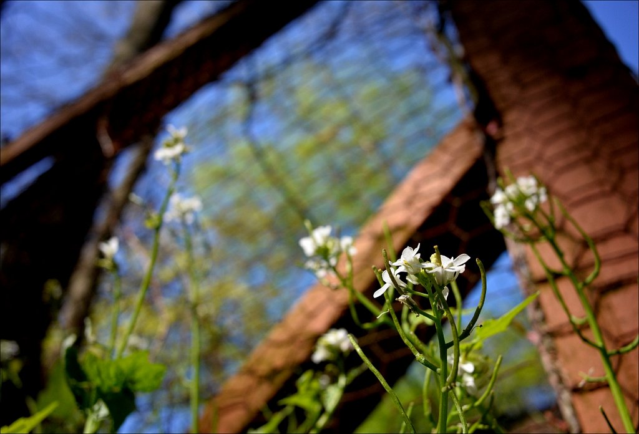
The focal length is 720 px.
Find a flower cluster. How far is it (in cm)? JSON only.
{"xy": [416, 265], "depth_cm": 21.6}
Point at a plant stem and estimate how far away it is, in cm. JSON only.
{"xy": [152, 263], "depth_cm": 35.7}
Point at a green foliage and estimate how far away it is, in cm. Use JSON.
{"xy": [499, 322], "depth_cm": 28.0}
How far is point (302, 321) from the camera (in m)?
0.405
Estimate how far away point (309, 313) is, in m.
0.406
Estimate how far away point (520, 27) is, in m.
0.416
